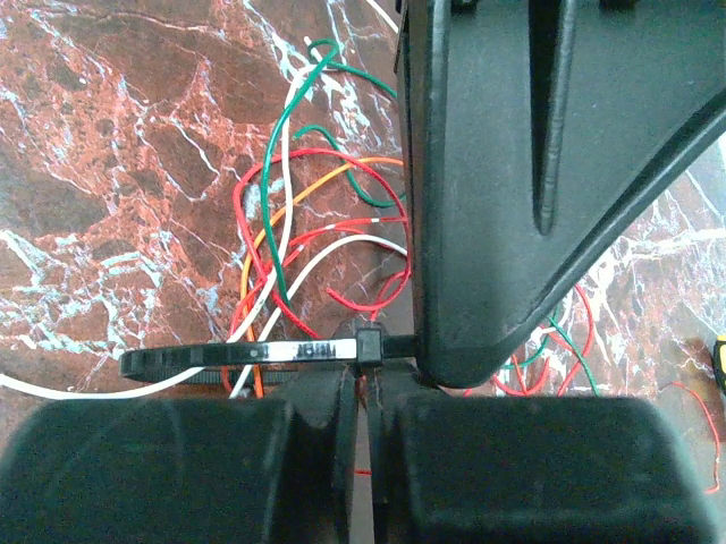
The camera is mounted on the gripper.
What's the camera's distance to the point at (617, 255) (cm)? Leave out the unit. 29.8
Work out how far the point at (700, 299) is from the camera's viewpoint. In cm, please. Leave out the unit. 36.3
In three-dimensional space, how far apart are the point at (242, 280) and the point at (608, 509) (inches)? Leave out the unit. 5.3
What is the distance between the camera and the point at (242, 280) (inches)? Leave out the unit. 5.8
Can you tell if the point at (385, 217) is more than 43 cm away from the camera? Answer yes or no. No
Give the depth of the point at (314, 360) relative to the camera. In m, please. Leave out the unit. 0.104
